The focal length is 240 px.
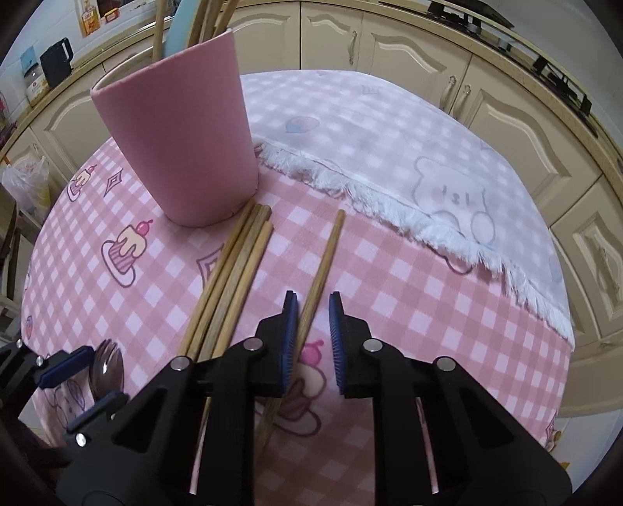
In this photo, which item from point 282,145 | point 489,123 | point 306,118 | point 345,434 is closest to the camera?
point 345,434

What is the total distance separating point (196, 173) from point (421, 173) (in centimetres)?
16.2

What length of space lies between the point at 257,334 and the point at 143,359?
92mm

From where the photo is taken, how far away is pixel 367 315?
127 mm

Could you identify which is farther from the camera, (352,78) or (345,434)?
(352,78)

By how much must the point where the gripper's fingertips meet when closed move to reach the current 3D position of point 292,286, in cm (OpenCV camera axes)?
(-1.3, -1.0, 0.6)

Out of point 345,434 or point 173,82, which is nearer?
point 173,82

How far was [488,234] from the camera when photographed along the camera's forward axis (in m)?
0.152

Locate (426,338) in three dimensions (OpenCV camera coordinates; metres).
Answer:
(0.066, 0.057, 0.120)

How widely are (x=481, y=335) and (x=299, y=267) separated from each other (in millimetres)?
127

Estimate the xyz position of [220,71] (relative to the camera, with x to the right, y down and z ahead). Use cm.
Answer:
(-4.2, -7.6, 8.3)

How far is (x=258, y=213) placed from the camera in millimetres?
153

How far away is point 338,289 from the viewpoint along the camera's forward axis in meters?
0.135

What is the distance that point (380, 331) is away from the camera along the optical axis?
0.123m

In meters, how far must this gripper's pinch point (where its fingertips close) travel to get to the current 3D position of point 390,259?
0.055

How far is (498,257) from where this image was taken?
0.132m

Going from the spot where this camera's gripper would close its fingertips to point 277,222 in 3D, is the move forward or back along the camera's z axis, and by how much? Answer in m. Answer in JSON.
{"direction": "forward", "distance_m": 0.026}

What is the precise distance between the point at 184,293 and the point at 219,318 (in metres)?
0.031

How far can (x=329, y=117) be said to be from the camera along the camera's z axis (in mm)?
210

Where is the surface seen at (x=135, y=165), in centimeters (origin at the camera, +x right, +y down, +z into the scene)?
(-9.9, -4.1, 10.1)

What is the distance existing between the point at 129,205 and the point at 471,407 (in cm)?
24.9

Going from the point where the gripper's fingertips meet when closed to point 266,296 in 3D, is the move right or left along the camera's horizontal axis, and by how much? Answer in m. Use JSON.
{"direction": "left", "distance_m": 0.028}

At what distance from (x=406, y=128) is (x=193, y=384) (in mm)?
252

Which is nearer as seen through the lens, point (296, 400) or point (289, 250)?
point (296, 400)

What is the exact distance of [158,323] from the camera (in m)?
0.119

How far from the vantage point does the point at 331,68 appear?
32.72 inches

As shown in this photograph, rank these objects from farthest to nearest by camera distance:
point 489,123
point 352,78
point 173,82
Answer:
point 489,123
point 352,78
point 173,82
